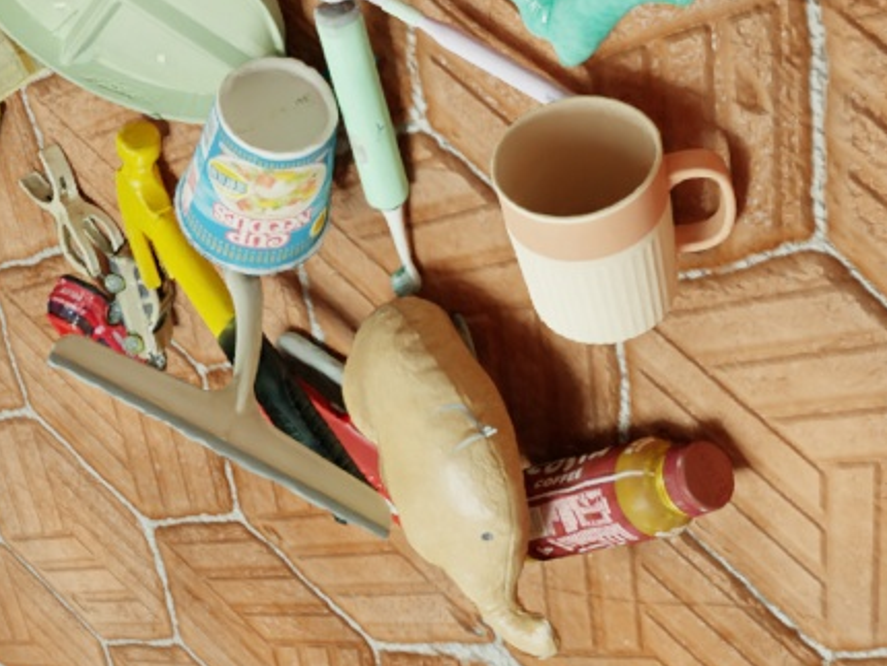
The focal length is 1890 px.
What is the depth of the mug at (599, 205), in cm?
96.2
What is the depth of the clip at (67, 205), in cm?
138.8
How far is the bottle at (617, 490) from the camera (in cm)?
111.1
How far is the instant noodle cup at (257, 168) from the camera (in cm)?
111.7
